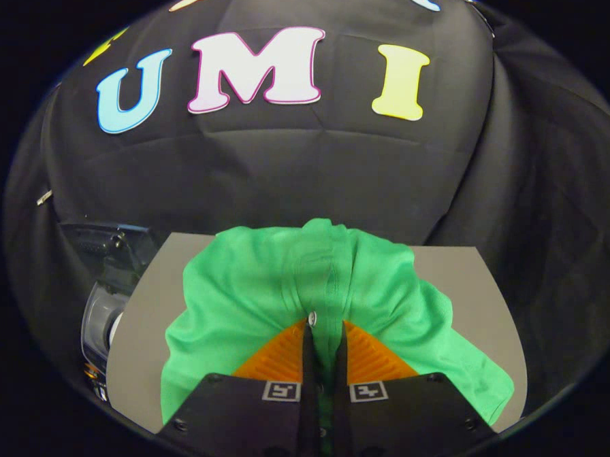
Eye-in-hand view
Question: How far is point [474, 262] beyond the green shirt seen at [269, 279] as seen from the camera?
Answer: 2.5 centimeters

Question: How far off is point [408, 239] from whoever took this picture?
Answer: 81.5 centimeters

Question: What's farther from the viewpoint: point [488, 313] or point [404, 202]?
Answer: Point [404, 202]

Question: Need depth of point [188, 282] from the camera.
Answer: 15.5 centimeters

Question: Point [238, 139]: less than 100 centimeters from camera? Yes or no?
Answer: Yes

Question: Check whether the distance from the camera to point [433, 243] exceeds 190 centimeters. Yes or no?
Answer: No

Question: What distance is there between the green shirt seen at [269, 279] and point [188, 282]?
Answer: 6.7 centimeters

